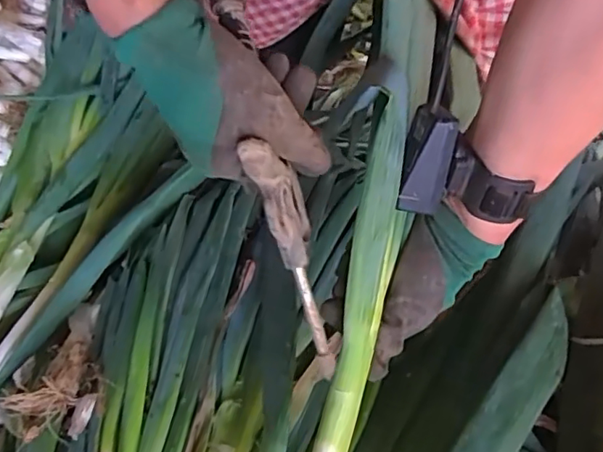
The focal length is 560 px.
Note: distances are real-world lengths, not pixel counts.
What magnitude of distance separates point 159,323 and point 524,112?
1.258 feet

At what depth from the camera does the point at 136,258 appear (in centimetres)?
62.2

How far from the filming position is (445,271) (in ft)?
1.351

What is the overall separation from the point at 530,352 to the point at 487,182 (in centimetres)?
14.2

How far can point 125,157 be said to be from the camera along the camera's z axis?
801 millimetres

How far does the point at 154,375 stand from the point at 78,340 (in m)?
0.119

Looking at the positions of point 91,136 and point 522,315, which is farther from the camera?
point 91,136

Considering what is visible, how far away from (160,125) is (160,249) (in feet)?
0.920

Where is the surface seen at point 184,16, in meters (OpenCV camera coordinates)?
(-0.065, -0.115, 0.316)

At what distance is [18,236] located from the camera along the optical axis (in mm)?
731

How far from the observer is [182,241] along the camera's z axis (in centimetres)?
61.7

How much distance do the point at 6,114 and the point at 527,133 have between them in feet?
2.896

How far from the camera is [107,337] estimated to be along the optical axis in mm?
569

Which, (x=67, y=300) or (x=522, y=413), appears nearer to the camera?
(x=522, y=413)

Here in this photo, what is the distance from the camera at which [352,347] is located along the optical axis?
0.390 m

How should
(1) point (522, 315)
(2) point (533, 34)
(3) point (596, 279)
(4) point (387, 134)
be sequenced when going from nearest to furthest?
(2) point (533, 34) → (4) point (387, 134) → (1) point (522, 315) → (3) point (596, 279)

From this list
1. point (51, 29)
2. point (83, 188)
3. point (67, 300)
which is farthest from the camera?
point (51, 29)

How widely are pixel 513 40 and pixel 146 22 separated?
0.204 meters

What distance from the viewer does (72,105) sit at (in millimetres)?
833

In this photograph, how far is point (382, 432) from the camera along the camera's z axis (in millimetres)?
482

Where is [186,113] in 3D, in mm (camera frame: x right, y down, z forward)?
(-67, -65, 328)

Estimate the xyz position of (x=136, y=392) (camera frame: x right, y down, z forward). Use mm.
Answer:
(-154, 155, 513)

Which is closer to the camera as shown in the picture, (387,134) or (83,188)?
(387,134)
